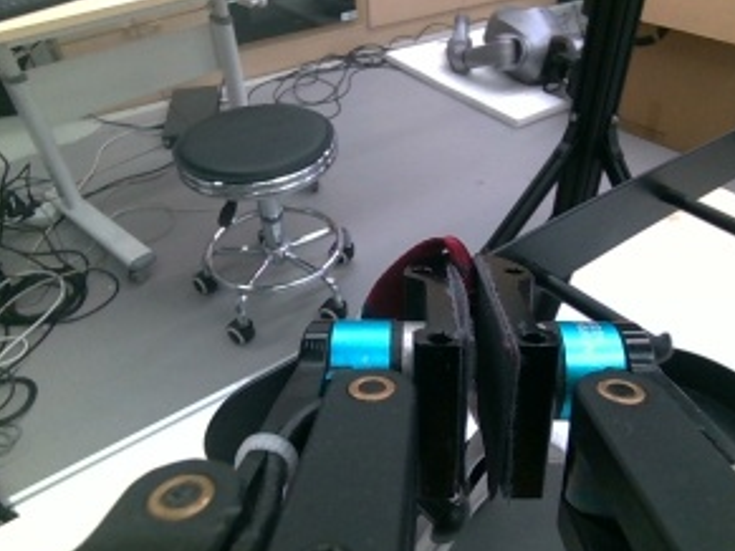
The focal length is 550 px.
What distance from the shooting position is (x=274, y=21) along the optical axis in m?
2.43

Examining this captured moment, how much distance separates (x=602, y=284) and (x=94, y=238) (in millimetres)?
1427

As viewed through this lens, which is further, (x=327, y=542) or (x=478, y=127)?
(x=478, y=127)

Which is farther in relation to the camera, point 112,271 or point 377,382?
point 112,271

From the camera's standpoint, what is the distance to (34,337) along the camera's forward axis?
1311 mm

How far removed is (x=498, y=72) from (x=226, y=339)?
1714 mm

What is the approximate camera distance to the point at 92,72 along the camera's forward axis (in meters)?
1.53

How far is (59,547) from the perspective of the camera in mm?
299

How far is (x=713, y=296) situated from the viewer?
0.40 metres

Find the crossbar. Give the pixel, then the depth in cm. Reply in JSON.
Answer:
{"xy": [660, 195], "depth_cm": 17.0}

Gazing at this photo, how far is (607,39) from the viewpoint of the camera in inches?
44.38

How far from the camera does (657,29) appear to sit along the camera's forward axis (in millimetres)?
1676

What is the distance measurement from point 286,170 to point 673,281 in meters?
0.75

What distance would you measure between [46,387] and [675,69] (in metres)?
1.97

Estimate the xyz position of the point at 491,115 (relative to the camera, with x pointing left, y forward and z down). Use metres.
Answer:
(-0.479, 2.081, -0.617)

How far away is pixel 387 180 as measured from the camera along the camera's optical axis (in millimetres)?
1767

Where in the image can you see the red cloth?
[430,256]

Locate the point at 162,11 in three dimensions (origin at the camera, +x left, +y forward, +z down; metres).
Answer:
(0.405, 1.125, -0.527)

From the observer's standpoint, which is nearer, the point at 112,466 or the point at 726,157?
the point at 726,157
